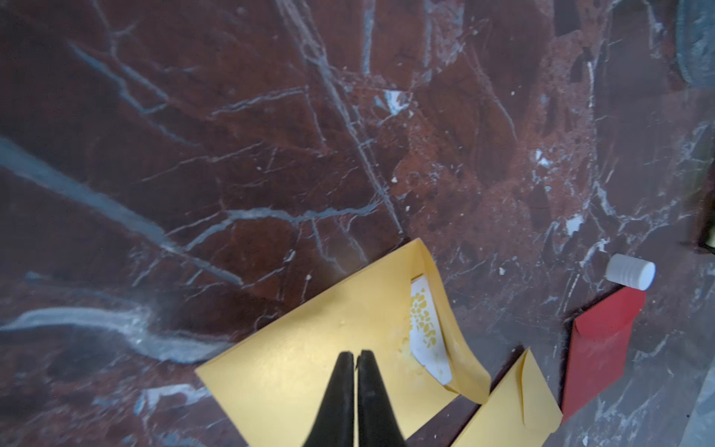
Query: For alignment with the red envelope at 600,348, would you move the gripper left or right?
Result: right
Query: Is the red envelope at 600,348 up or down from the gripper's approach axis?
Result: down
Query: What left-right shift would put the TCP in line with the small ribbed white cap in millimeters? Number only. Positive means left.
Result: -228
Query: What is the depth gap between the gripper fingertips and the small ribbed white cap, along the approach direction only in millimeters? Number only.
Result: 106
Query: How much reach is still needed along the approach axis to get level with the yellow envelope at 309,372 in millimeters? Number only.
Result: 13
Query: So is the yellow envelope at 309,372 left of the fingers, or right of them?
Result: left
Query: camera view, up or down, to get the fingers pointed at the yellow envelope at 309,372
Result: down
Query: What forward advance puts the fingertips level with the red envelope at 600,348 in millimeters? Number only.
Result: 95
